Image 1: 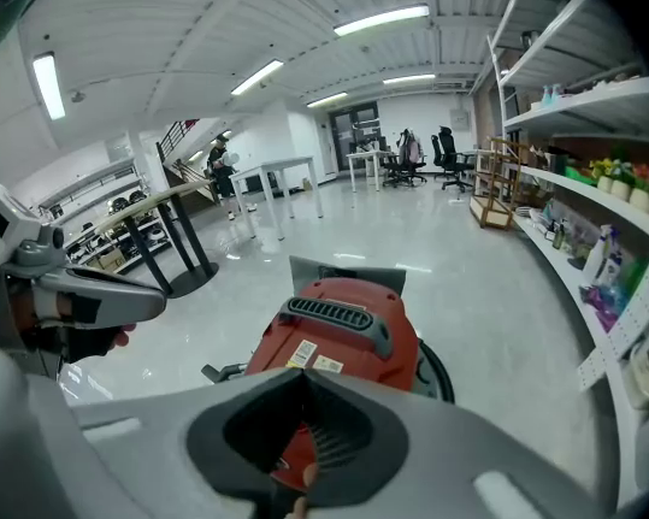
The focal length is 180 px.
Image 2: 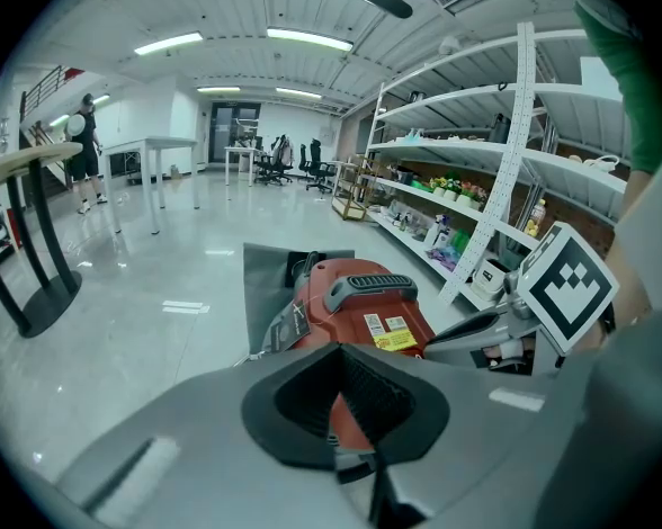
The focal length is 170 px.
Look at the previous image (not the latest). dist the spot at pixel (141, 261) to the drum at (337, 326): 4.0 m
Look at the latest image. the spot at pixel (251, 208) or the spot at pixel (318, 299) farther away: the spot at pixel (251, 208)
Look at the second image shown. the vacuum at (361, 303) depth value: 0.2 m
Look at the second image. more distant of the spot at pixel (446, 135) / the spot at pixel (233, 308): the spot at pixel (446, 135)
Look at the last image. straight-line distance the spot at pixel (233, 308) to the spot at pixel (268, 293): 0.4 m
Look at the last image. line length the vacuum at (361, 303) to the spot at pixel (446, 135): 2.4 m
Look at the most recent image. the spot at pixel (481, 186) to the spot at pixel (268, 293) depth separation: 0.8 m
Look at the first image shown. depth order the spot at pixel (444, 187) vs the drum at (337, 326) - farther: the spot at pixel (444, 187)
